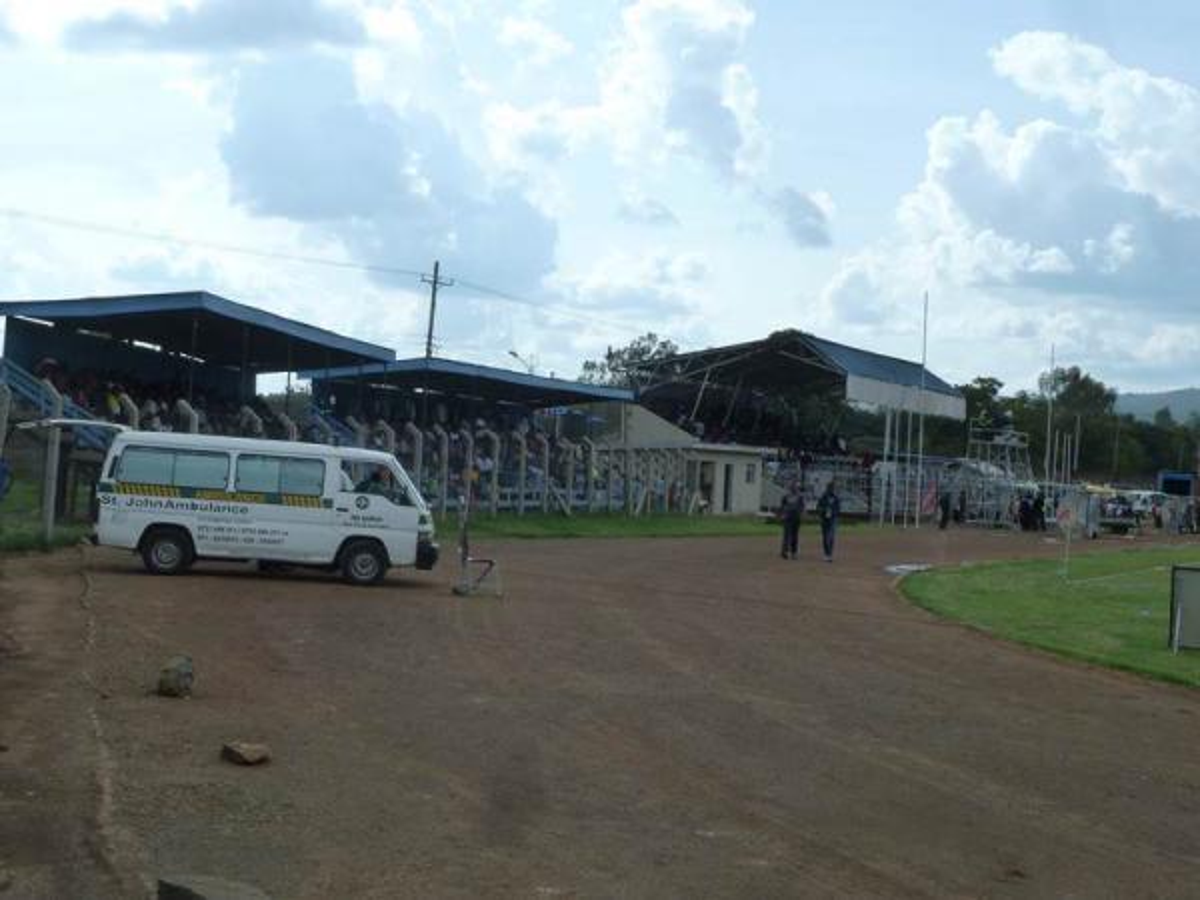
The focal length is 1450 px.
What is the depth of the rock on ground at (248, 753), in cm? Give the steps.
Opposite edges: (220, 750), (271, 757)
Real span ≈ 32.6 cm
Apparent span = √((271 − 220)² + (757 − 750)²) = 51 px
Distance from the camera = focal length × real span / apparent span = 1450 × 32.6 / 51 = 926.9 cm
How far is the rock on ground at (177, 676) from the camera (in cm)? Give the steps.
Opposite edges: (178, 656), (178, 698)
Real span ≈ 32.4 cm
Apparent span = 698 − 656 = 42 px
Distance from the camera = focal length × real span / apparent span = 1450 × 32.4 / 42 = 1118.6 cm
